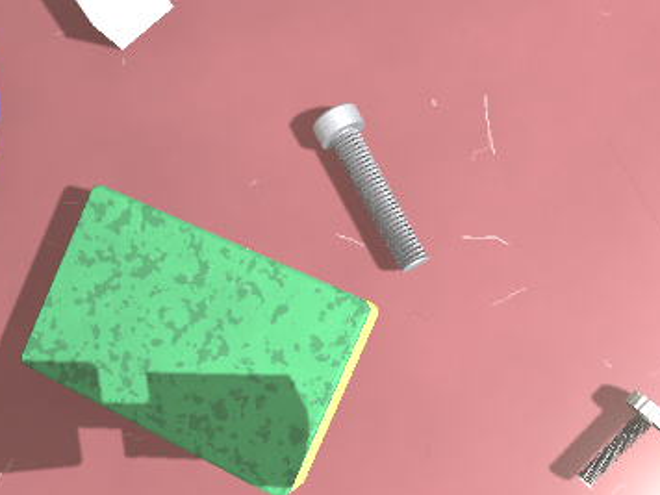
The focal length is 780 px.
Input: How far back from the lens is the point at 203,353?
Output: around 23.7 cm
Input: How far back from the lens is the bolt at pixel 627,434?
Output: around 22.7 cm
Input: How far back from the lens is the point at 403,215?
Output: around 24.7 cm
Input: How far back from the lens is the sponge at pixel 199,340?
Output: around 23.7 cm
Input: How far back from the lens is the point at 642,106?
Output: around 24.7 cm
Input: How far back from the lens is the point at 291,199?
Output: around 26.4 cm
